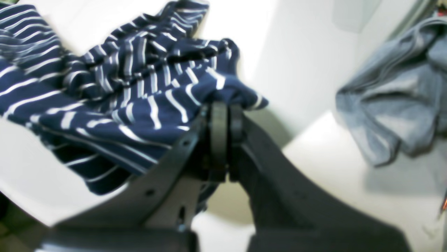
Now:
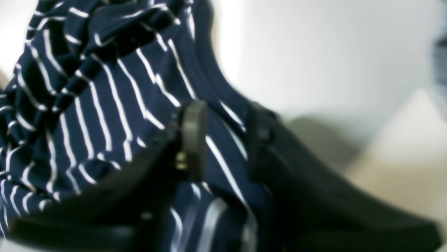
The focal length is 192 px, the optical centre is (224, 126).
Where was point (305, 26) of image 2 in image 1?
[284, 72]
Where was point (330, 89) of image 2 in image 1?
[292, 100]
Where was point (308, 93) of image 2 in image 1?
[282, 100]
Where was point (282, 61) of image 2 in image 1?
[272, 84]
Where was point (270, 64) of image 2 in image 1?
[266, 85]
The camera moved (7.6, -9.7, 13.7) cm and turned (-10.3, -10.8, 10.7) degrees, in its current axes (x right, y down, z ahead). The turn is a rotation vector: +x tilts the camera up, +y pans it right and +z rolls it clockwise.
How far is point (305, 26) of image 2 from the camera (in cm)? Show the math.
In image 1: (284, 72)
Lens distortion: small
Without the rotation = (284, 72) rotated by (10.3, 10.8, -10.7) degrees = (317, 10)
Disparity in y = 10 - 26 = -16 px
Pixels from centre = 10 - 126 = -116 px
Depth = (focal length * move down - pixels from centre * move ahead) / disparity = (192 * (-9.7) - (-116) * 13.7) / (-16) = (-1862.4 - (-1589.2)) / (-16) = -273.2 / (-16) = 17.1 cm
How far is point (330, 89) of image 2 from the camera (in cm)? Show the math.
In image 1: (292, 100)
Lens distortion: small
Without the rotation = (292, 100) rotated by (10.3, 10.8, -10.7) degrees = (330, 42)
Disparity in y = 42 - 89 = -47 px
Pixels from centre = 42 - 126 = -84 px
Depth = (focal length * move down - pixels from centre * move ahead) / disparity = (192 * (-9.7) - (-84) * 13.7) / (-47) = (-1862.4 - (-1150.8)) / (-47) = -711.6 / (-47) = 15.1 cm
